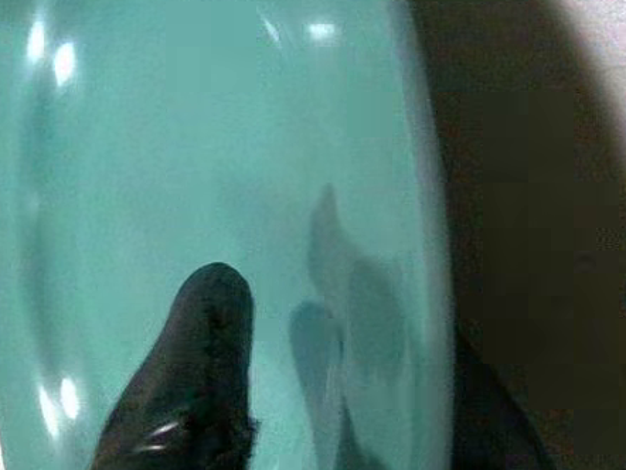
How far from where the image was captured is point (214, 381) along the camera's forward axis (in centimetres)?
7.1

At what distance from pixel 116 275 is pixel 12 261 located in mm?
54

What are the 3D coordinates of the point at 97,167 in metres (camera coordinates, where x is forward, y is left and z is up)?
(0.175, 0.068, 0.021)

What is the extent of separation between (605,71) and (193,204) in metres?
0.090

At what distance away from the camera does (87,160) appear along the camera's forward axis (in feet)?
0.591

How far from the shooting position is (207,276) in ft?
0.294

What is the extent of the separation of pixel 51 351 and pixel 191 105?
11.6 cm

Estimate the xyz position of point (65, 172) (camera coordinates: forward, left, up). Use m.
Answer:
(0.188, 0.084, 0.022)

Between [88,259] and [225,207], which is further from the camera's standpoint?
[88,259]

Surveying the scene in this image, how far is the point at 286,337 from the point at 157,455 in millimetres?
58

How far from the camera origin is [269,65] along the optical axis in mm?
113

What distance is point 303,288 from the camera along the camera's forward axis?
112mm

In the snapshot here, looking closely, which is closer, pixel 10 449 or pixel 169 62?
pixel 169 62

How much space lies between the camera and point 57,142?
18.7cm

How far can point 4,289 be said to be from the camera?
0.645 ft

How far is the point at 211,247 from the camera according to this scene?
13.5 cm

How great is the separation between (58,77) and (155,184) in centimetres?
6.3

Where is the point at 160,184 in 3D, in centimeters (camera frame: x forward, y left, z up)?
(14.6, 4.0, 1.3)

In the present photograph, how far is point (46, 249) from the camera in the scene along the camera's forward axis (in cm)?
19.6

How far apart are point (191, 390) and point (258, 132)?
2.61 inches

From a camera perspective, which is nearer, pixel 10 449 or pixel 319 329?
pixel 319 329
